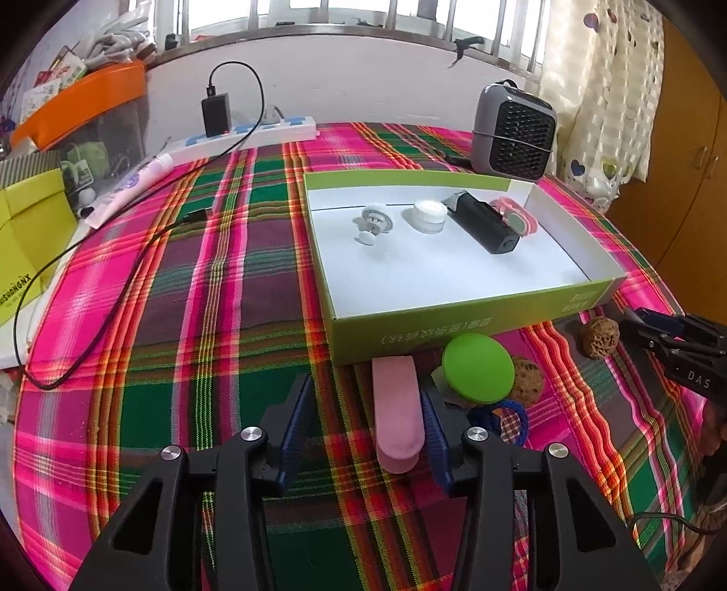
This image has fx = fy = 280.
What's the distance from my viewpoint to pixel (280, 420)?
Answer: ~8.3 cm
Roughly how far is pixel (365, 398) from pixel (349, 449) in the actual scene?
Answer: ~2.5 cm
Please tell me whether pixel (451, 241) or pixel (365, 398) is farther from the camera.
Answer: pixel (451, 241)
